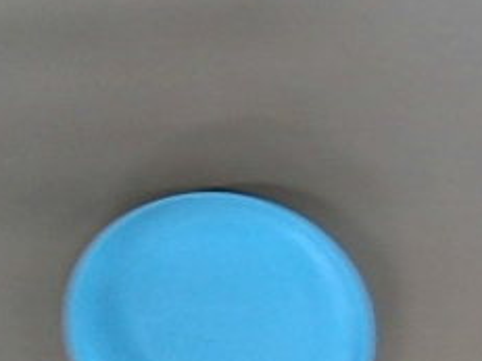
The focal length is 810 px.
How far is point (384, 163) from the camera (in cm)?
50.2
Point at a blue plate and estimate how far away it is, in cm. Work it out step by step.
Position in the image: (218, 320)
Edges: (65, 327), (372, 327)
Apparent size = 372 - 65 = 307 px
True size ≈ 19.9 cm
Distance = focal length · true size / apparent size = 810 · 19.9 / 307 = 52.5 cm
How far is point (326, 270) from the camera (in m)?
0.516
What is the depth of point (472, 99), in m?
0.484
